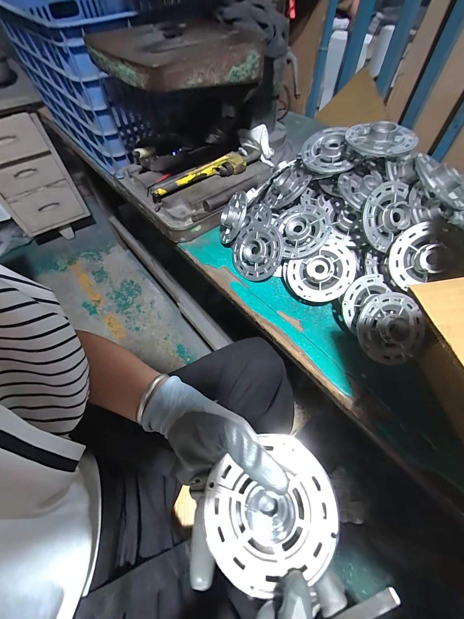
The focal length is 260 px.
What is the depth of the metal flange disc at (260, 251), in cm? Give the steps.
Endpoints: (256, 221), (256, 282)
Real span ≈ 11.8 cm
Span in the image = 282 − 221 = 61 px
Depth = focal length × real span / span in the image = 260 × 11.8 / 61 = 50.3 cm
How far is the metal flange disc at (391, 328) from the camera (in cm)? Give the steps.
Endpoints: (391, 291), (391, 365)
Real span ≈ 11.6 cm
Span in the image = 365 − 291 = 74 px
Depth = focal length × real span / span in the image = 260 × 11.6 / 74 = 40.8 cm
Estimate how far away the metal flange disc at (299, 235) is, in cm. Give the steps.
Endpoints: (274, 225), (331, 225)
Real span ≈ 10.4 cm
Span in the image = 331 − 274 = 57 px
Depth = focal length × real span / span in the image = 260 × 10.4 / 57 = 47.4 cm
